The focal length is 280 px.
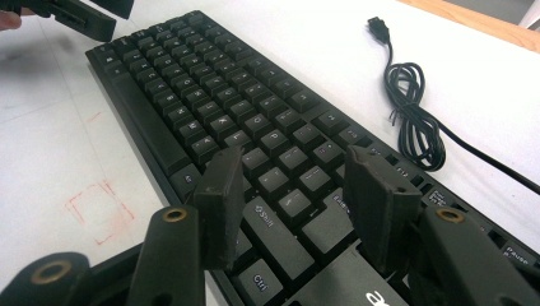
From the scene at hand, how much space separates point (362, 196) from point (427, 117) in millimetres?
136

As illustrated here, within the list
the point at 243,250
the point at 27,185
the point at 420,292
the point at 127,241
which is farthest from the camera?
the point at 27,185

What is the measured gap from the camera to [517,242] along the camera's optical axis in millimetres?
130

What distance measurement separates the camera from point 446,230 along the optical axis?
0.202 ft

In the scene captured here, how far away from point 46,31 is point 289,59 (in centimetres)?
29.0

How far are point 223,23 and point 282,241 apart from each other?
0.276 metres

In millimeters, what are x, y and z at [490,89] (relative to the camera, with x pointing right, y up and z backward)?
(194, 55, -240)

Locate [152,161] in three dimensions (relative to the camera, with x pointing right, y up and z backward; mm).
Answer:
(-75, -6, -177)

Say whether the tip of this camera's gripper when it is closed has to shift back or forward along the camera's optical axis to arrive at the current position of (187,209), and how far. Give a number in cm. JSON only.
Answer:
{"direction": "back", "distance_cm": 4.2}

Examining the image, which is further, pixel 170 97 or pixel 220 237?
pixel 170 97

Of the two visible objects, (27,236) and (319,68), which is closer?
(27,236)

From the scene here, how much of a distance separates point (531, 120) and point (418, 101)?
0.090m

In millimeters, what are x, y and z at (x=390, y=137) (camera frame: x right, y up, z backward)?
(90, 11, -205)

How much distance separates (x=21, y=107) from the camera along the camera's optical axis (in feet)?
0.777

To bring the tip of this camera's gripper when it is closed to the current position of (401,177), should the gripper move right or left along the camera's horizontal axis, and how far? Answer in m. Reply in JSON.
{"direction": "right", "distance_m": 0.028}

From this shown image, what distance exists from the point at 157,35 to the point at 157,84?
8.1cm

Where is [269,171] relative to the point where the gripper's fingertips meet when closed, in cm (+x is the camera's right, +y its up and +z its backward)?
(-0.9, -0.4, -4.8)

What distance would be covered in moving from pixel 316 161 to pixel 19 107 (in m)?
0.257

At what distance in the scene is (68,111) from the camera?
0.232 meters

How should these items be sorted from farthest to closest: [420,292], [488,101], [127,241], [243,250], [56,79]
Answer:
[56,79], [488,101], [127,241], [243,250], [420,292]

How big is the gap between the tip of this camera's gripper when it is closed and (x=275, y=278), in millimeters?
52

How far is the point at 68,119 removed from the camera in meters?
0.226

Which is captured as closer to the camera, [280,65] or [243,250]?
[243,250]

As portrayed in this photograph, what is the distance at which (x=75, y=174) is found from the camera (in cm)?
19.0

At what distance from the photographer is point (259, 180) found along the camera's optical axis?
0.157 meters

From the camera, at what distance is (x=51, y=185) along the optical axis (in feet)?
0.604

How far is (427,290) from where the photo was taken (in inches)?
2.59
